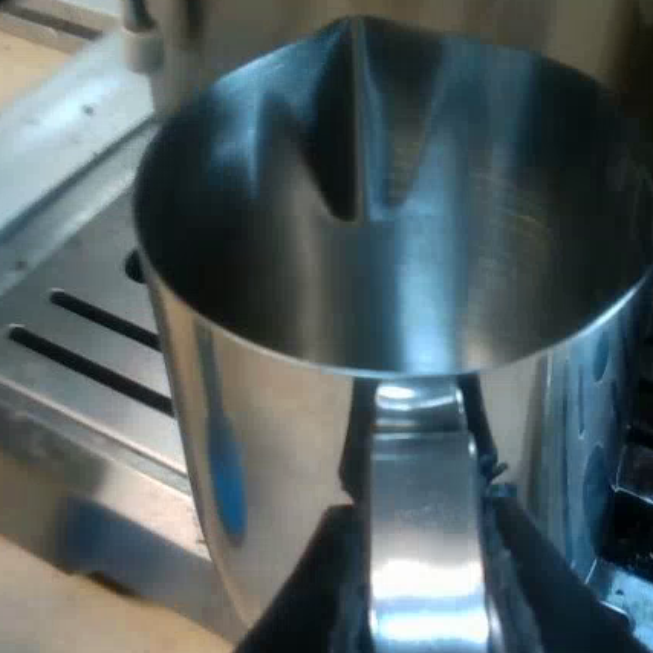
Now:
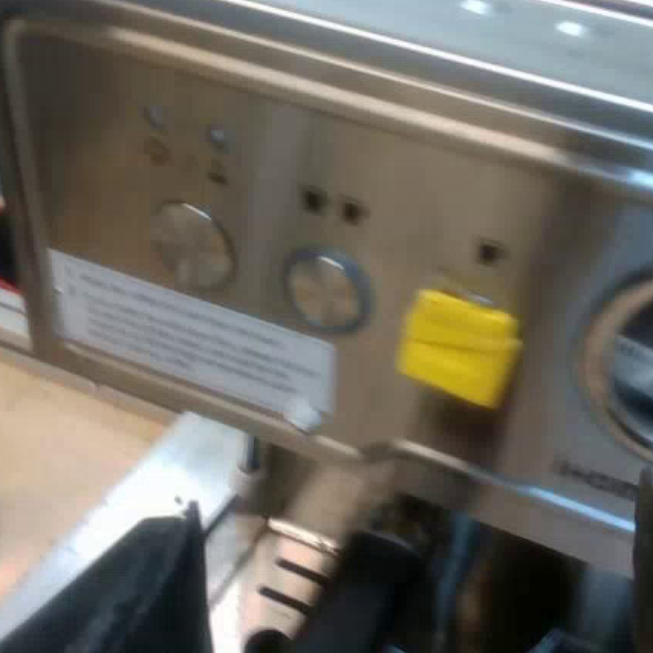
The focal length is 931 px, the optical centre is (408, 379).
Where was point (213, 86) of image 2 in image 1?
out of view
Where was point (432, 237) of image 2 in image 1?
out of view
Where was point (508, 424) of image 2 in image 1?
out of view
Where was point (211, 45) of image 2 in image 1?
out of view
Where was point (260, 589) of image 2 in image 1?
hidden
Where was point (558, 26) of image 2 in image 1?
out of view
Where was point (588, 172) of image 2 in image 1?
out of view
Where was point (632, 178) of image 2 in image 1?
out of view
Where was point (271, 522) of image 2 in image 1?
hidden
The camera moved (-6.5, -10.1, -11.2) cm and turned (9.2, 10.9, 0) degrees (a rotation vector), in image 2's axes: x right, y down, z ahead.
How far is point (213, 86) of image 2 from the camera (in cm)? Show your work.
Match in image 1: out of view, so can't triangulate
Estimated depth ≈ 17.0 cm
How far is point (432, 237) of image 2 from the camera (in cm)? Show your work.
Match in image 1: out of view, so can't triangulate
Estimated depth ≈ 17.2 cm
